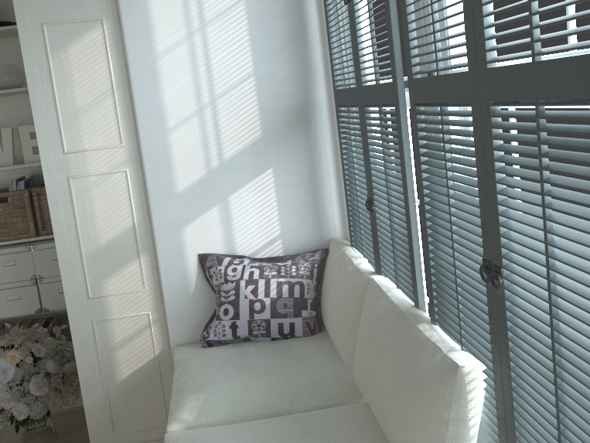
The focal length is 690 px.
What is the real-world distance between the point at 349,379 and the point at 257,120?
1.11 meters

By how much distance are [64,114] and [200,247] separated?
77 cm

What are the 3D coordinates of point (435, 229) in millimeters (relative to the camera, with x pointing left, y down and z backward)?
(-338, 18, -1662)

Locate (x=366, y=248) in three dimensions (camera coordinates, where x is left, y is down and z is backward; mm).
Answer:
(-253, 95, -2436)

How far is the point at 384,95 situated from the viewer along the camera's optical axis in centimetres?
192

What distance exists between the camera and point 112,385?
2911mm

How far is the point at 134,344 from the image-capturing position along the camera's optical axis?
9.50 ft

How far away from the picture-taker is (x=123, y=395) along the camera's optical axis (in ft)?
9.59

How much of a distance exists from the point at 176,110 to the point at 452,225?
152 centimetres

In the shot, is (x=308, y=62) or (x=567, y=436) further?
(x=308, y=62)

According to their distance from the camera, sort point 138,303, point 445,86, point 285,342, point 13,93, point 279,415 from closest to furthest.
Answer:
point 445,86, point 279,415, point 285,342, point 138,303, point 13,93

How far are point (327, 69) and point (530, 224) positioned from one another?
1.76 m

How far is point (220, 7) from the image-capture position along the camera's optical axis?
268 cm

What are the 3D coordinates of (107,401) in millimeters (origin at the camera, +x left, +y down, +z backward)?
(795, 765, -2913)

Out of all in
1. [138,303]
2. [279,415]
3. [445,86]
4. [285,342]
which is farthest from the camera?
[138,303]

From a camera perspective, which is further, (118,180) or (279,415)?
(118,180)

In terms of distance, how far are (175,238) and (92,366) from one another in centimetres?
65

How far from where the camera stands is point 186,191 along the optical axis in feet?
9.13

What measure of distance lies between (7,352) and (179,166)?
52.6 inches

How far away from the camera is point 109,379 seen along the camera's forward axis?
114 inches

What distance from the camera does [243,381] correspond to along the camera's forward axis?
7.60 ft

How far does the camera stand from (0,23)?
3.59m

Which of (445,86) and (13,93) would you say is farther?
(13,93)
